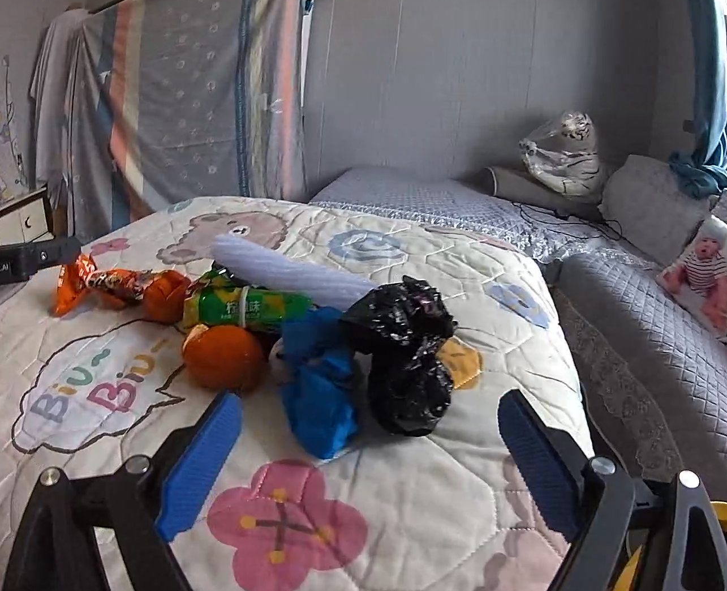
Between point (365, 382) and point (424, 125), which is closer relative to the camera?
point (365, 382)

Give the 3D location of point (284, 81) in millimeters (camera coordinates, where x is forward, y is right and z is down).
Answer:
(1351, -369, -980)

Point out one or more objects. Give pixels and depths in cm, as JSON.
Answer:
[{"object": "grey sofa", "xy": [654, 337], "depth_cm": 57.9}, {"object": "white foam sleeve", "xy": [292, 272], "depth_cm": 26.1}, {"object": "green wrapper", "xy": [252, 307], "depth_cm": 26.0}, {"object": "black plastic bag", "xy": [408, 354], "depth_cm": 19.6}, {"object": "crumpled blue bag", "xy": [321, 388], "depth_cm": 20.0}, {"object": "orange ball", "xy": [224, 357], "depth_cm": 23.3}]

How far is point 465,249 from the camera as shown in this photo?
484 millimetres

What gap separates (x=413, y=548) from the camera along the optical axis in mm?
136

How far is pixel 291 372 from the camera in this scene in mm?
222

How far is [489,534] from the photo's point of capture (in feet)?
0.465

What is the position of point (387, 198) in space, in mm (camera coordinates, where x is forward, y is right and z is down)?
(1277, 91, -366)

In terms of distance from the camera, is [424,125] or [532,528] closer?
[532,528]

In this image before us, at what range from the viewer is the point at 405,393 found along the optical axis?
19.2 cm

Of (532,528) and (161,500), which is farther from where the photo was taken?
(532,528)

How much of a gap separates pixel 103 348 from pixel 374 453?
10.18 inches

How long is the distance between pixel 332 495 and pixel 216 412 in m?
0.104

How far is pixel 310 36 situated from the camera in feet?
5.267

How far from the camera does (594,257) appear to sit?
0.985 m

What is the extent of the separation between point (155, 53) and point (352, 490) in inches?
80.81

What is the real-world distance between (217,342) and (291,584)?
173mm

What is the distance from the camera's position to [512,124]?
1.731 metres
